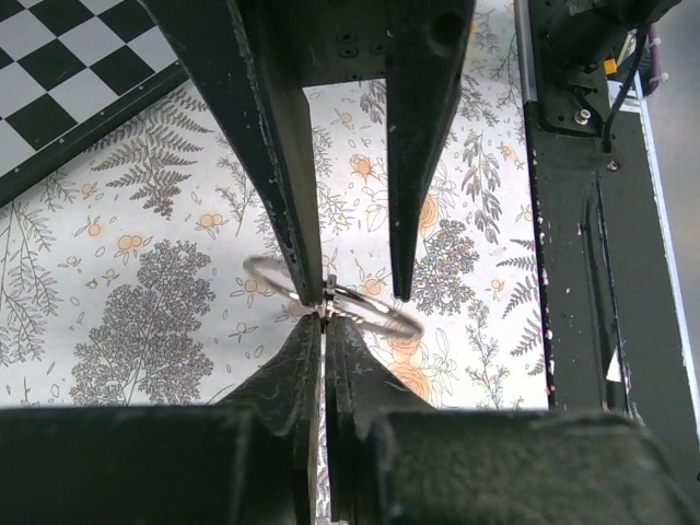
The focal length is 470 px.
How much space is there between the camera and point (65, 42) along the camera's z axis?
0.355 metres

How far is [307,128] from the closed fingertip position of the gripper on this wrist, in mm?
67

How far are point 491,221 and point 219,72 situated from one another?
12.93 inches

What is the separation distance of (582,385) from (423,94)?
1.091ft

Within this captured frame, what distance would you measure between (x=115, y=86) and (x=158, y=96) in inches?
1.21

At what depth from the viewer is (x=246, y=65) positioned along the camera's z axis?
0.351ft

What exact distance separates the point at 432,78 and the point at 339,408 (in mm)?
76

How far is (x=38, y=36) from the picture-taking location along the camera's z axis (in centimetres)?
35.2

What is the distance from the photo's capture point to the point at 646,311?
15.63 inches

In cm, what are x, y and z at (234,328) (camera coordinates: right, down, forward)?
(-8.2, 4.7, 33.1)

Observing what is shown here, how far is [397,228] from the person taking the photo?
13.2 centimetres

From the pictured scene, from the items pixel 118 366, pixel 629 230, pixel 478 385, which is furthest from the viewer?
pixel 629 230

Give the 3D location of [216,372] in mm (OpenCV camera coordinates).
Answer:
(-92, 75, 319)

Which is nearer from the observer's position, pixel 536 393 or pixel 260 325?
pixel 260 325

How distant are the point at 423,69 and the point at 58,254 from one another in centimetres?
31.2

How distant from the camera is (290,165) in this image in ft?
0.424

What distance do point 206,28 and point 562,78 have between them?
1.438 ft

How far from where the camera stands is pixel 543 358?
369mm

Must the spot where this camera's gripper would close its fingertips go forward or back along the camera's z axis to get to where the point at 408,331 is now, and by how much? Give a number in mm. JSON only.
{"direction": "forward", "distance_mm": 206}

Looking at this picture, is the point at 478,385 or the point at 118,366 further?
the point at 478,385

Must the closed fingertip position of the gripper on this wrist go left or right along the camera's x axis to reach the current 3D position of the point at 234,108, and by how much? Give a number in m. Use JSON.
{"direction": "left", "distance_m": 0.022}

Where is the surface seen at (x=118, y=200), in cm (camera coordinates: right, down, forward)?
(-17.2, -4.6, 34.4)

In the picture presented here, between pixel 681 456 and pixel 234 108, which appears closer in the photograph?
pixel 234 108

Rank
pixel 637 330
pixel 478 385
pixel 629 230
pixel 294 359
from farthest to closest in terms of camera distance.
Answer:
pixel 629 230
pixel 637 330
pixel 478 385
pixel 294 359

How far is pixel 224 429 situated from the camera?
0.032 meters

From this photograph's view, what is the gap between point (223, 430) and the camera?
3.2cm

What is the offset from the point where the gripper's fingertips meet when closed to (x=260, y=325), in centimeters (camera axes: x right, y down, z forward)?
(-5.8, 2.5, 18.6)
